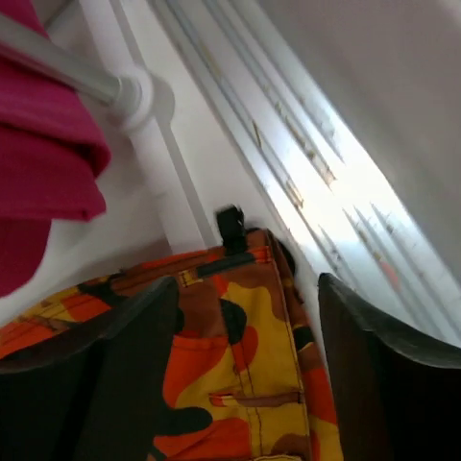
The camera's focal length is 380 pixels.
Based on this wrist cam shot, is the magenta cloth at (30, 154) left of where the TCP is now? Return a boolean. True
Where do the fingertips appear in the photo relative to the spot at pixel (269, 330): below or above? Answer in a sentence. In the photo, the fingertips are above the spot at pixel (269, 330).
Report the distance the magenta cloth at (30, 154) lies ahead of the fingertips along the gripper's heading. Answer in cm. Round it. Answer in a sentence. The along-axis distance from the fingertips to the magenta cloth at (30, 154) works out to 6 centimetres.
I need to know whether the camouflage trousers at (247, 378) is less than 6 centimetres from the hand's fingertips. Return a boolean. False
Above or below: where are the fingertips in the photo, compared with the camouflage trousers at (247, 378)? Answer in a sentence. In the photo, the fingertips are above the camouflage trousers at (247, 378).
